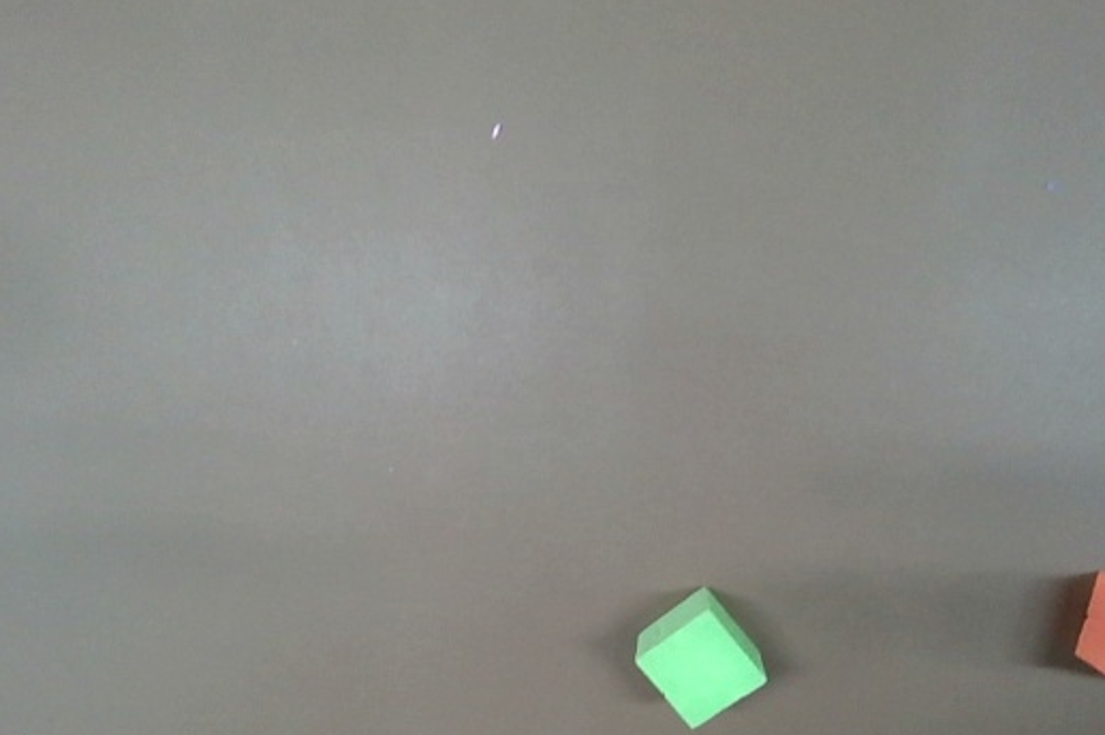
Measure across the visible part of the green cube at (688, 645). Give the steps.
Real size ≈ 7.5 cm
Edge pixels: (664, 613), (732, 704)
Size in the image = sqrt((732 - 664)^2 + (704 - 613)^2) = 114 px
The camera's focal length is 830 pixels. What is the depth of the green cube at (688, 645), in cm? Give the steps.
Depth = focal length * real size / size in the image = 830 * 7.5 / 114 = 54.6 cm
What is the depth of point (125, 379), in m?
0.62
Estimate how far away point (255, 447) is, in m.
0.62
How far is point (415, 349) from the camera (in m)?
0.59
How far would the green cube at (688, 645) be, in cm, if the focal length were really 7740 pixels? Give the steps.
Depth = focal length * real size / size in the image = 7740 * 7.5 / 114 = 509.2 cm
